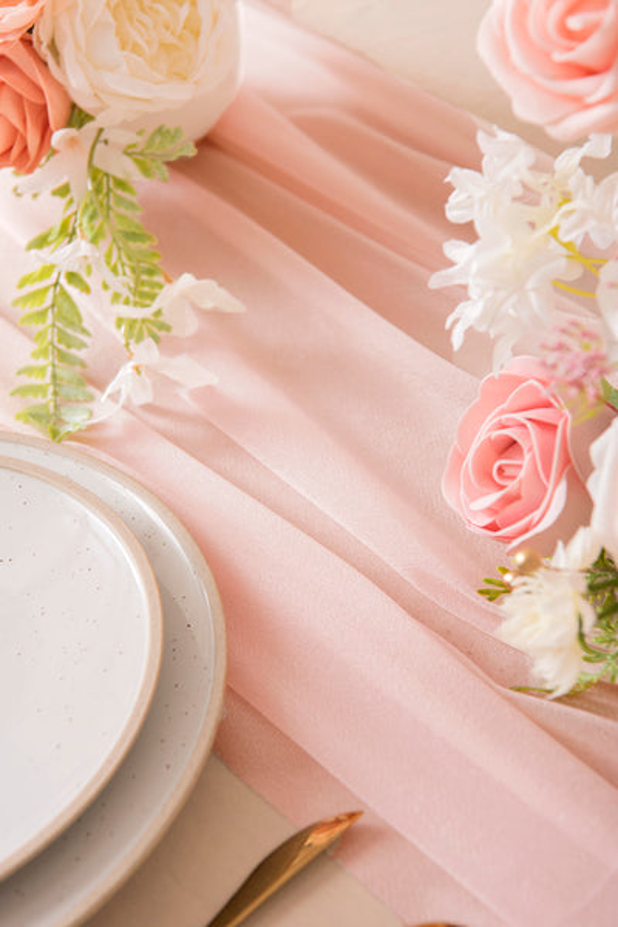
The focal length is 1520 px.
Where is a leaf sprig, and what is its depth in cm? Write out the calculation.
Pixel: (74, 288)
Opposite edges: (40, 427), (142, 133)
Size in pixels = √((142 - 40)² + (427 - 133)²) = 311 px
Actual size ≈ 16.1 cm
Depth = focal length · actual size / size in pixels = 1520 · 16.1 / 311 = 78.7 cm
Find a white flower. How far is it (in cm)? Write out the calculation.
Pixel: (553, 614)
Opposite edges: (541, 685), (578, 532)
Size in pixels = √((578 - 541)² + (685 - 532)²) = 157 px
Actual size ≈ 5.8 cm
Depth = focal length · actual size / size in pixels = 1520 · 5.8 / 157 = 56.2 cm
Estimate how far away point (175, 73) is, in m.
0.758
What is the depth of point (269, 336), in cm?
82.9
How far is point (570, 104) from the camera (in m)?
0.570
